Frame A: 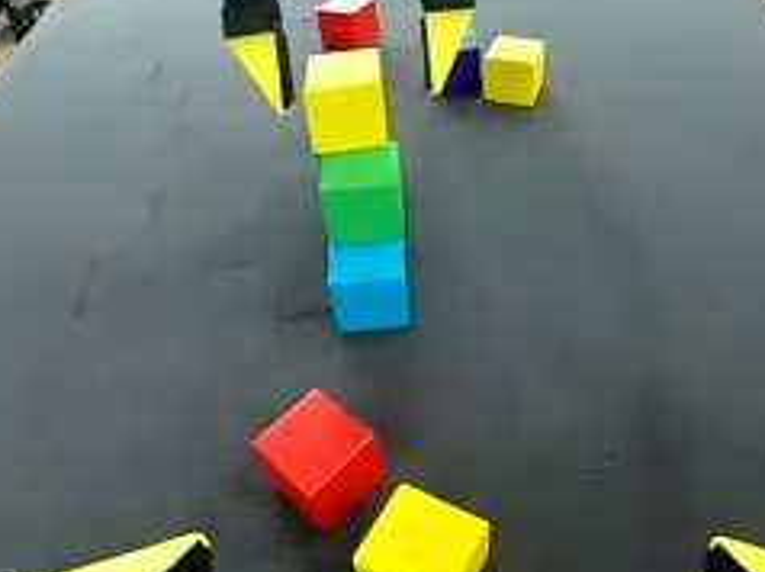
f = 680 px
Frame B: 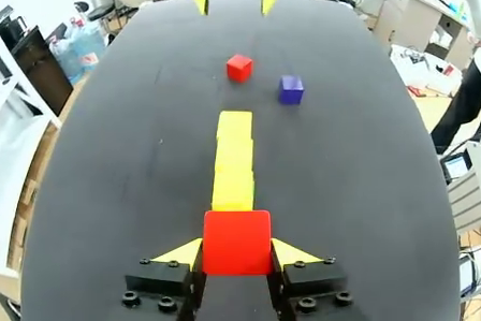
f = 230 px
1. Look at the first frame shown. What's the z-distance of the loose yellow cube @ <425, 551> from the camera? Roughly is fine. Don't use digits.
Nineteen centimetres
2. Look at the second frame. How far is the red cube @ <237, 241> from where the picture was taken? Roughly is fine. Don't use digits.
Ten centimetres
